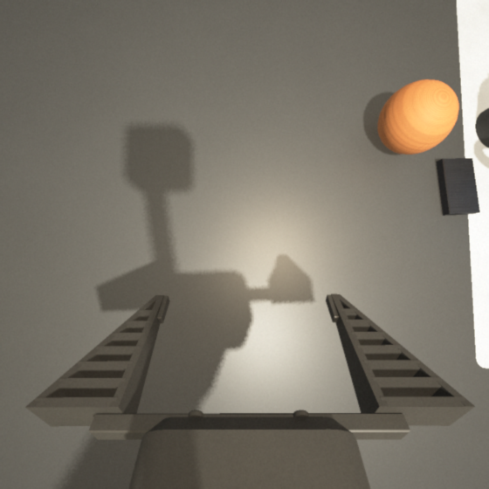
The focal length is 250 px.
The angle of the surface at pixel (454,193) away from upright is 90°.
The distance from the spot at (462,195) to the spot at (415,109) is 0.101m.
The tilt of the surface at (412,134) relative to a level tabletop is 63°.
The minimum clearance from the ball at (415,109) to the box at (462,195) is 0.024m.
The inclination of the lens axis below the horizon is 83°.
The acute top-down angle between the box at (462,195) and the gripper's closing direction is 87°.
